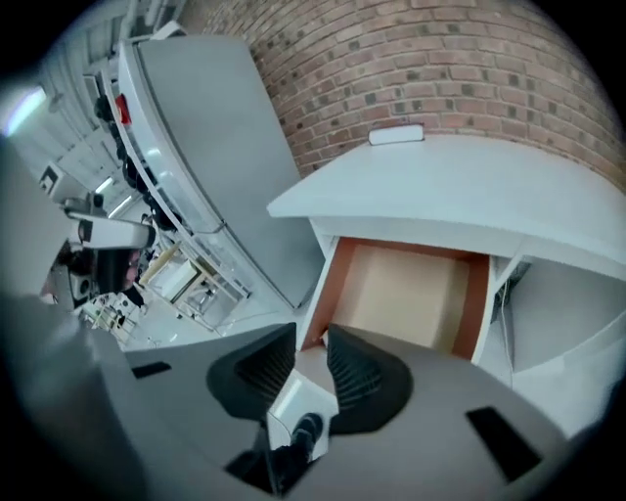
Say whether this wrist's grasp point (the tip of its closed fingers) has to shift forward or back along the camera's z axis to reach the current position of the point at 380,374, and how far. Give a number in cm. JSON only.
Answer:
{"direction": "back", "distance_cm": 5.5}

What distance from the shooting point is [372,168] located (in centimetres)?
21.1

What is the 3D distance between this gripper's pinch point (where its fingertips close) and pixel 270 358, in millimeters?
39

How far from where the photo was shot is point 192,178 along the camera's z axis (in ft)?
1.18

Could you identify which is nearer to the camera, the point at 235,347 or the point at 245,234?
the point at 235,347

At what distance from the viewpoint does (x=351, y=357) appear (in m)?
0.07

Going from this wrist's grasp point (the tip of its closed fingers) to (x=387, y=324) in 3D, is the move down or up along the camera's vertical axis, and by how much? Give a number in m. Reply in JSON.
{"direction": "down", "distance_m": 0.103}

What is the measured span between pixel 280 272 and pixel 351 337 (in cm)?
68.8

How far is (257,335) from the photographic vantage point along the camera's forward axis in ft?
0.27

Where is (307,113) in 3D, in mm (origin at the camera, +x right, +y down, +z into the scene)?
(-37, -649, 545)

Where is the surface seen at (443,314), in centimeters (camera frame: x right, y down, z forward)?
(25.6, 12.9, 22.5)

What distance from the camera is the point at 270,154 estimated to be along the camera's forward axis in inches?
23.07

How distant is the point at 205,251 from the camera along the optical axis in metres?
0.79

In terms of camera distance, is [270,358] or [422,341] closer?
[270,358]

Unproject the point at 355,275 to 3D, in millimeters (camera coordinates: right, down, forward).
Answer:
(97, 61, 347)

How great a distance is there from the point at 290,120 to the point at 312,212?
0.77 metres

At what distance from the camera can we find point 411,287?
27.7 cm

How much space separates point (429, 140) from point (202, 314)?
179.1 centimetres

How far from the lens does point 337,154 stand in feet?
2.09

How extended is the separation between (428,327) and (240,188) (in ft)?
2.32

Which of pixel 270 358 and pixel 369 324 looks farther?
pixel 369 324

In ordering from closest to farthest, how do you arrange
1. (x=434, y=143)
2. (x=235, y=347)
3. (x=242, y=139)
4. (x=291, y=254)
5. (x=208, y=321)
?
(x=235, y=347)
(x=434, y=143)
(x=242, y=139)
(x=291, y=254)
(x=208, y=321)

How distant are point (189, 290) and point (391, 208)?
1.19 m

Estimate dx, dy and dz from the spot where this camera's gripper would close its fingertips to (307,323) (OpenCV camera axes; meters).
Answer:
(-0.008, 0.088, 0.159)

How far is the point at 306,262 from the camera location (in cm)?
90.9

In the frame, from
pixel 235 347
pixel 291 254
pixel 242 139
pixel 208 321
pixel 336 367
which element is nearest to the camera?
pixel 235 347

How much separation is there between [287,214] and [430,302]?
31.9 centimetres
